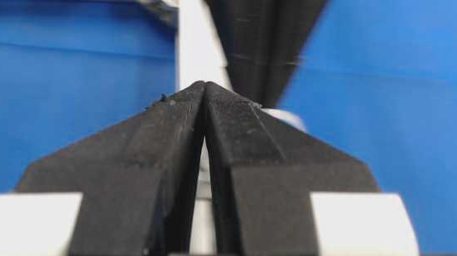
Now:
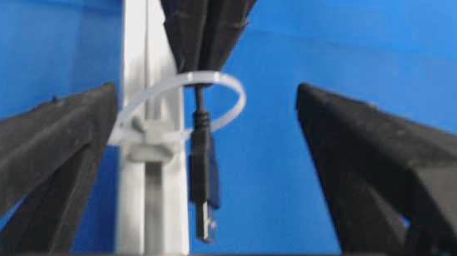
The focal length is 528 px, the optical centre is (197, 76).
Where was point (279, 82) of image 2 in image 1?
[333, 118]
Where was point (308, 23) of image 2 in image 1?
[358, 59]
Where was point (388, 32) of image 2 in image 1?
[440, 64]
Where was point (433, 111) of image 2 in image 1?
out of view
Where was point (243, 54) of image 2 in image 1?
[296, 93]
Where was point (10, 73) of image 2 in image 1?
[76, 121]
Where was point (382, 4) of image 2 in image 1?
[431, 37]
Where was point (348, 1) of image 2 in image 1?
[397, 36]
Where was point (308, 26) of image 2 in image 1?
[358, 63]
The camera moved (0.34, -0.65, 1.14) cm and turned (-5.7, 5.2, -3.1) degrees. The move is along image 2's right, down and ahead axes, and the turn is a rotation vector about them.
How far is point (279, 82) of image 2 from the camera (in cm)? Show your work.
Match in image 1: (333, 118)
Lens distortion: small
Without the rotation = (333, 118) rotated by (5.7, -5.2, 3.1) degrees = (282, 71)
Parallax in y = 71 − 82 = -11 px
Pixels from centre = 71 − 76 = -5 px
Depth = (focal length × move down − pixels from centre × move ahead) / parallax = (528 × (-0.65) − (-5) × 1.14) / (-11) = (-343.2 − (-5.7)) / (-11) = -337.5 / (-11) = 30.7 cm
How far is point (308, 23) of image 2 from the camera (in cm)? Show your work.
Match in image 1: (358, 59)
Lens distortion: small
Without the rotation = (358, 59) rotated by (5.7, -5.2, 3.1) degrees = (310, 14)
Parallax in y = 14 − 23 = -9 px, too small to triangulate
Estimated depth ≈ 34.2 cm
